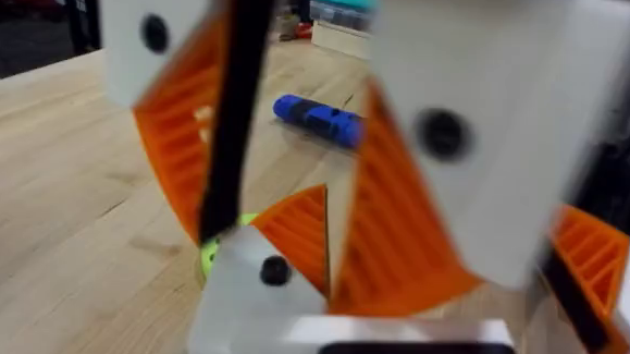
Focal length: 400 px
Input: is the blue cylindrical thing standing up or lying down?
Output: lying on its side
Input: Give me the depth of the spot at (393, 220).
Output: 3.2 inches
Input: What is the true 3D distance from the point at (319, 120) to the spot at (110, 255)?
Output: 11.8 inches
Input: closest to cam between the point at (319, 120) and the spot at (14, 223)?
Output: the spot at (14, 223)
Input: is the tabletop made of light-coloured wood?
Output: yes, it looks like a pale wooden surface.
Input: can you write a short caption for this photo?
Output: orange and white gripper fingers reach over a light wooden table with a few objects on it.
Input: What distance separates the spot at (283, 143) from the camera?
Output: 21.3 inches
